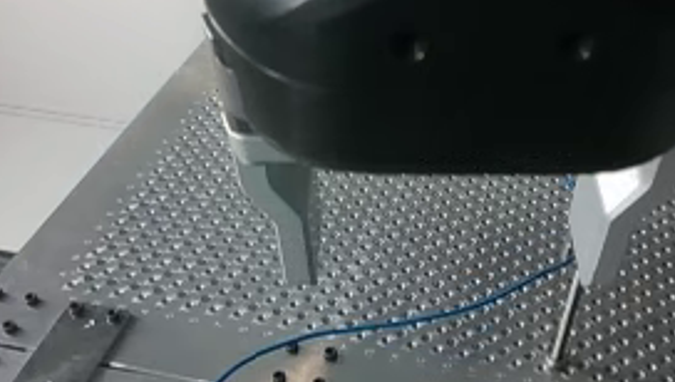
Q1. Estimate the camera's range to the point at (502, 373). Measure in m.
A1. The depth is 0.545 m.

Q2. Which is nearer to us in this shot, the point at (358, 375) or the point at (177, 53)?
A2. That's the point at (358, 375).

Q3. For my depth test, please say which of the point at (107, 45) and the point at (254, 346) is the farther object.
A3. The more distant is the point at (107, 45).

Q4. Tell me the distance from the camera to the point at (162, 286). Measure in m.
A4. I'd say 0.624 m.

Q5. Could you check if the point at (6, 236) is closer to the camera than 0.9 m?
A5. no

Q6. Distance of the point at (107, 45) relative to the point at (177, 53) (m)?
A6. Estimated: 0.177 m.

